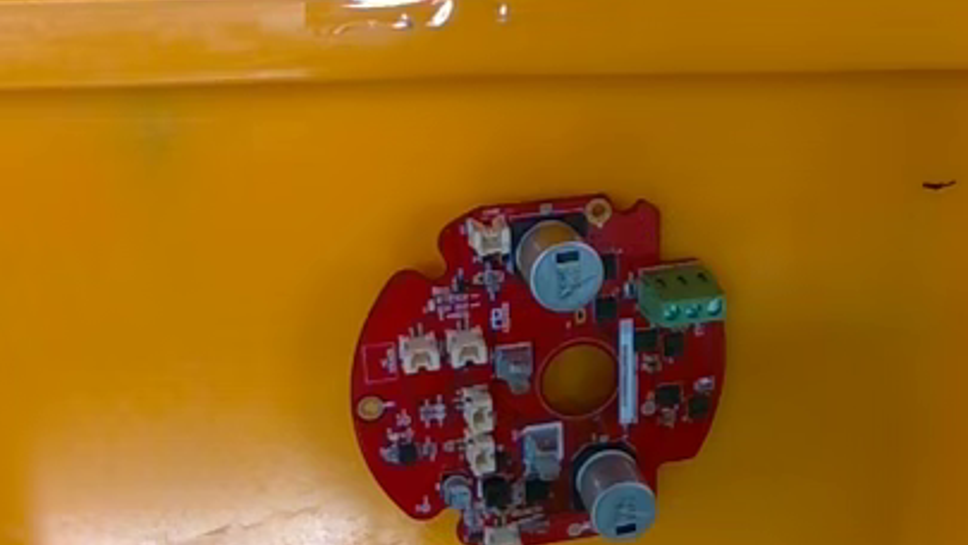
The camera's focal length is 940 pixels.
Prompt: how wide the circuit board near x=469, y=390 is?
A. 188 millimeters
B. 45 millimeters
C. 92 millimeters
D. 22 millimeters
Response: C

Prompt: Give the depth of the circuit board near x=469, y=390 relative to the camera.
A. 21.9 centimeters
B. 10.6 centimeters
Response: A

